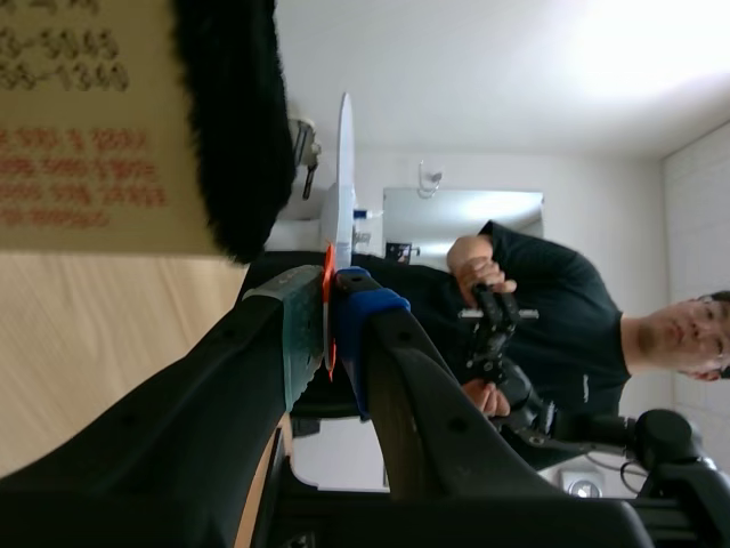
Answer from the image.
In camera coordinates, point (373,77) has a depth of 1.765 meters.
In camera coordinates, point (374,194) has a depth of 2.521 meters.
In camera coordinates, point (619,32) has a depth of 1.430 meters.
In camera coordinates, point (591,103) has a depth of 1.867 meters.
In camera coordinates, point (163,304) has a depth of 0.322 meters.
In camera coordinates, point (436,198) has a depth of 2.533 meters.
